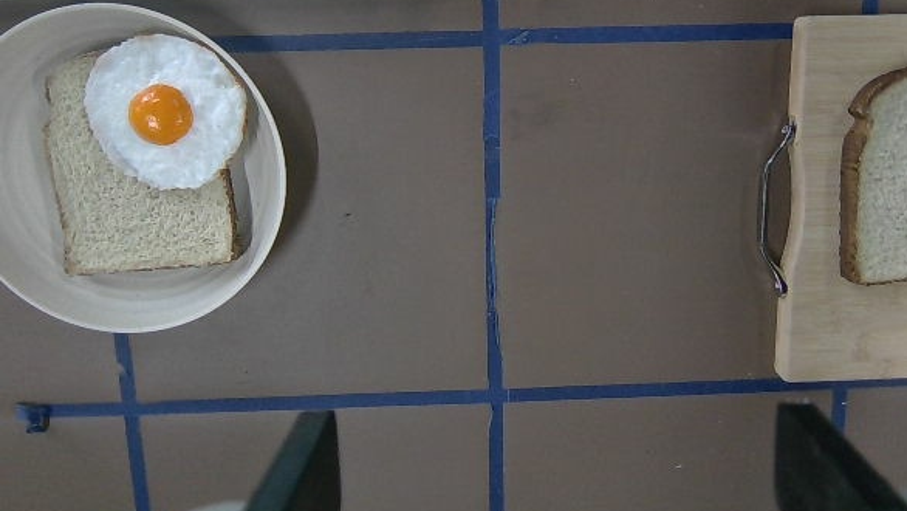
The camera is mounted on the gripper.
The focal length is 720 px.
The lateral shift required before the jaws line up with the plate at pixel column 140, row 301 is 24 cm to the left.
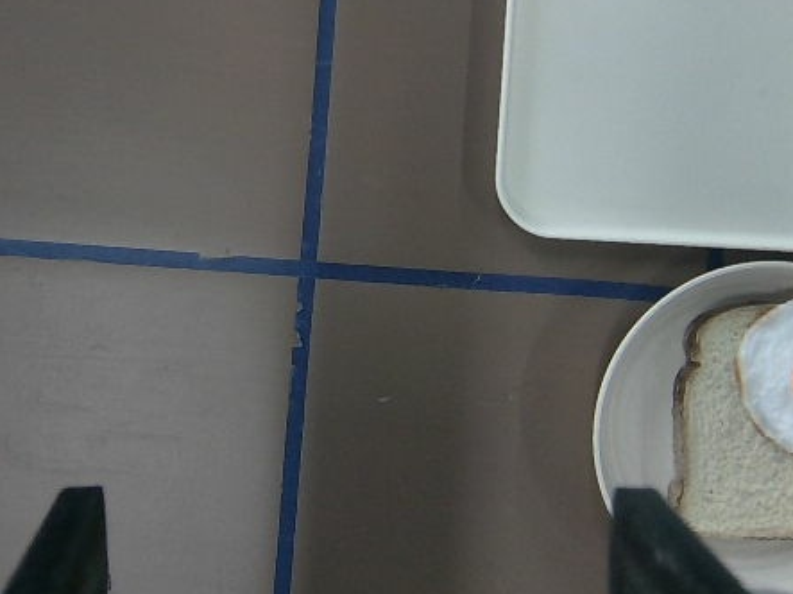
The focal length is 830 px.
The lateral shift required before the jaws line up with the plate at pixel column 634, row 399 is 19 cm to the right.
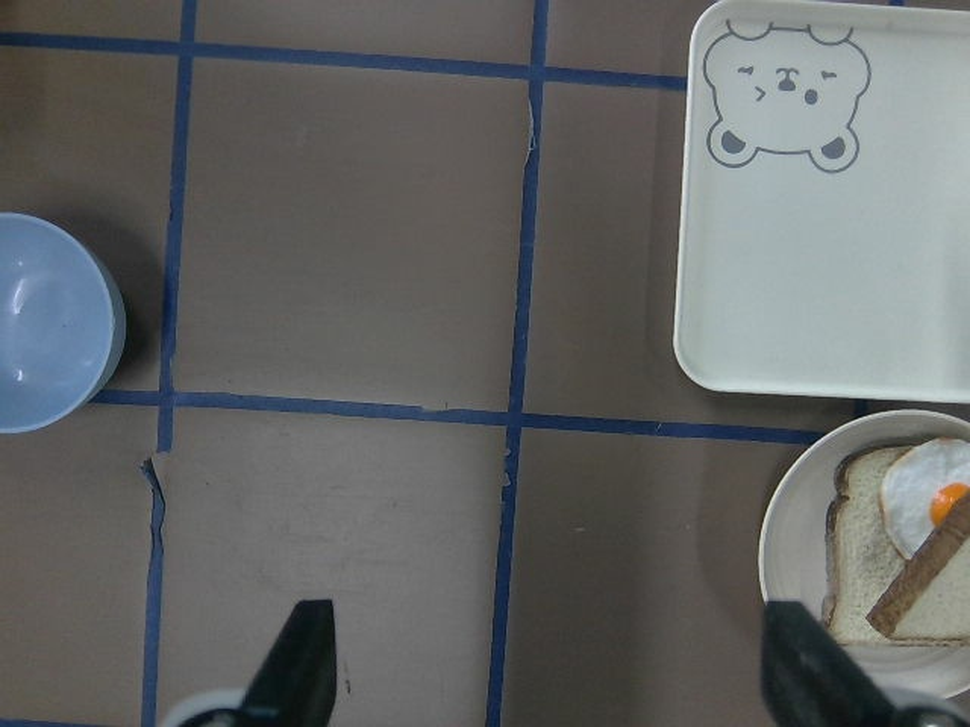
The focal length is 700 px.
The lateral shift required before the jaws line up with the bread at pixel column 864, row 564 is 24 cm to the right.
